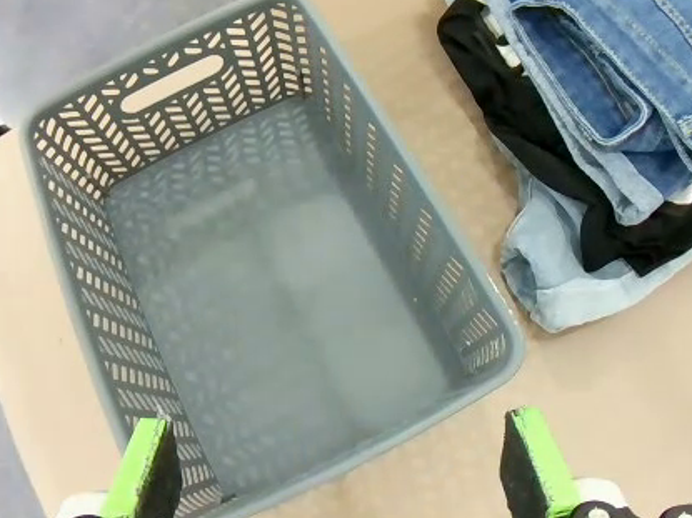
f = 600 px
Input: Looking at this photo, what's the depth of the spot at (42, 164)?
Output: The picture puts the spot at (42, 164) at a depth of 37.7 cm.
Input: What distance separates the spot at (354, 513) from the camera?
Output: The spot at (354, 513) appears at a camera distance of 40.7 cm.
Input: Between the spot at (347, 114) and the spot at (272, 182), how far is it?
Output: The straight-line distance between the spot at (272, 182) and the spot at (347, 114) is 10.0 cm.
Input: Guess how far the spot at (290, 365) is from the lens.
Output: The distance from the camera to the spot at (290, 365) comes out to 43.7 cm.
